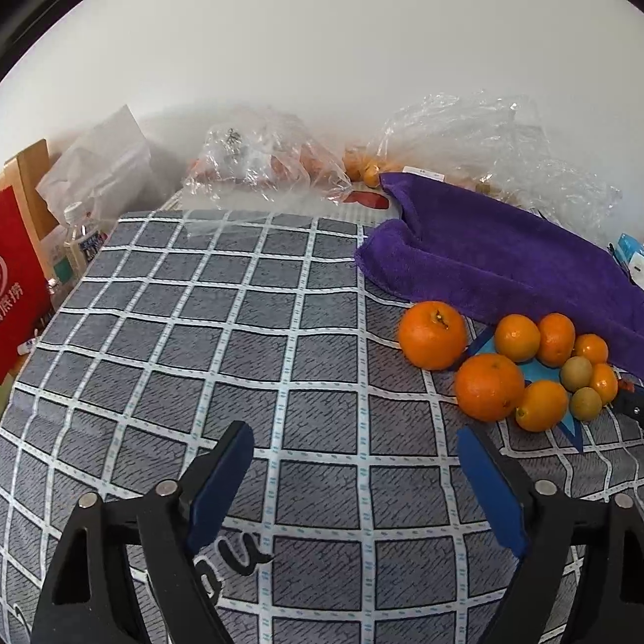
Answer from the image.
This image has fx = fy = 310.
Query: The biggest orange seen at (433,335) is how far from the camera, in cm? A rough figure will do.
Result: 17 centimeters
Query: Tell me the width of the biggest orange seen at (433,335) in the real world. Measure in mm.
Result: 42 millimeters
